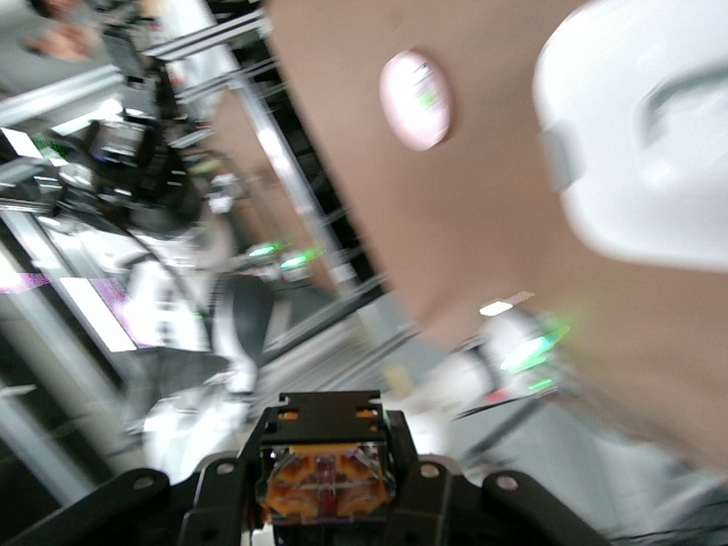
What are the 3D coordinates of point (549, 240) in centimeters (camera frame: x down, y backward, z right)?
(-5.9, -75.8, 31.6)

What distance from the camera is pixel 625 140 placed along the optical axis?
0.38 m

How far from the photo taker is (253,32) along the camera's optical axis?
135.1cm

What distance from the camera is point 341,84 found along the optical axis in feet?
3.60

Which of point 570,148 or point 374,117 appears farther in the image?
point 374,117

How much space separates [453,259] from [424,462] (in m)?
0.99

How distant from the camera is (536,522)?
95mm

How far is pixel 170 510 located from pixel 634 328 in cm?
75.9

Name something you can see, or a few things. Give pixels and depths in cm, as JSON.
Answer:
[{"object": "box", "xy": [648, 149], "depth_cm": 36.7}, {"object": "switch", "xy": [415, 101], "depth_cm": 85.6}]

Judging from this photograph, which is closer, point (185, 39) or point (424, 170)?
point (424, 170)

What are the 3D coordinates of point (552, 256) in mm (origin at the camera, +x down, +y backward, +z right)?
(-32, -776, 328)

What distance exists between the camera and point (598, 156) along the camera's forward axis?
41.4 cm

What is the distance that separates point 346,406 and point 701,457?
84.8cm

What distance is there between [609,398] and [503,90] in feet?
2.01

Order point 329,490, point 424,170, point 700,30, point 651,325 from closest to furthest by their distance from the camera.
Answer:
1. point 329,490
2. point 700,30
3. point 651,325
4. point 424,170

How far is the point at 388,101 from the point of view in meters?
0.95

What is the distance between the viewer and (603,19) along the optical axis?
345 millimetres

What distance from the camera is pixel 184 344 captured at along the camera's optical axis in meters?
0.47
